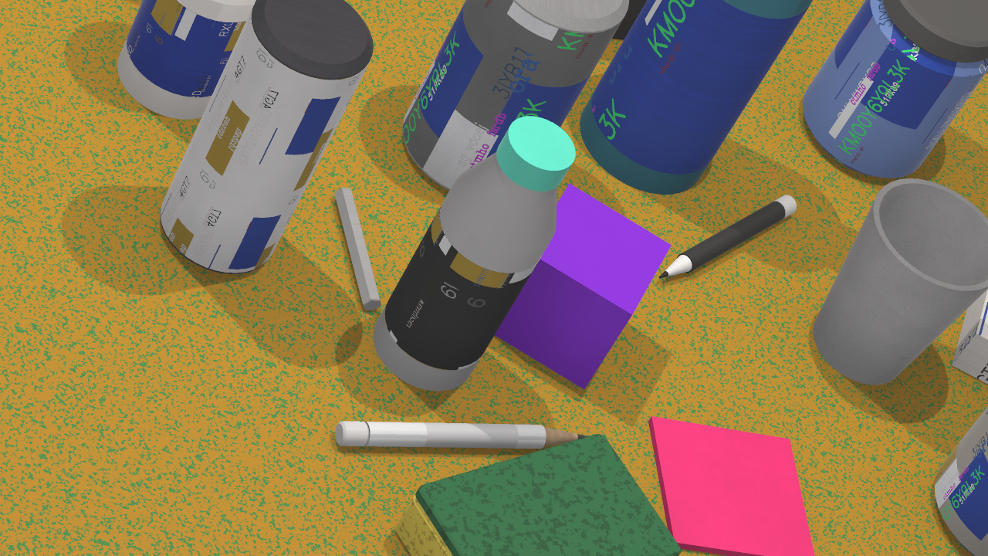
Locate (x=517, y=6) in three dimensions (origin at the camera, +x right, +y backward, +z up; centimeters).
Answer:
(1.0, -136.1, 11.9)

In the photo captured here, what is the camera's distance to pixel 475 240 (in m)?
1.290

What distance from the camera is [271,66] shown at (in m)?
1.263

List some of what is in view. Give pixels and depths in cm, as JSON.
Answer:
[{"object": "cup", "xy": [895, 296], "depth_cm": 141.5}, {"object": "block", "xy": [583, 287], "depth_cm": 135.6}]

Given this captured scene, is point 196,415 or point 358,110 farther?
point 358,110

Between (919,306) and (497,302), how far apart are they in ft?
0.709

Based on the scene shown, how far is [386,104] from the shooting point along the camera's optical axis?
1464 millimetres

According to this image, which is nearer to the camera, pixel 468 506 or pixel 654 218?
pixel 468 506

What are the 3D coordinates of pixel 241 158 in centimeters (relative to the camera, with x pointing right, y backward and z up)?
(-10.6, -129.8, 5.0)

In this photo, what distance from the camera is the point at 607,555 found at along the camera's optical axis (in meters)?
1.289

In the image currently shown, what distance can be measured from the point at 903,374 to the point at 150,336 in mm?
380

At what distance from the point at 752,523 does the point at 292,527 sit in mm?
220

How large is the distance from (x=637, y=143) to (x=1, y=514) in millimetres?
396

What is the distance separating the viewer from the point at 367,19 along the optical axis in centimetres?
149.8

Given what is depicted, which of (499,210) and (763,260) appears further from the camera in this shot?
(763,260)

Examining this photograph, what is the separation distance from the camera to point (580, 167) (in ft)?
4.882

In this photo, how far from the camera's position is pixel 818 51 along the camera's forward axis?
1618mm

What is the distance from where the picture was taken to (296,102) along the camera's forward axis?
4.172 ft
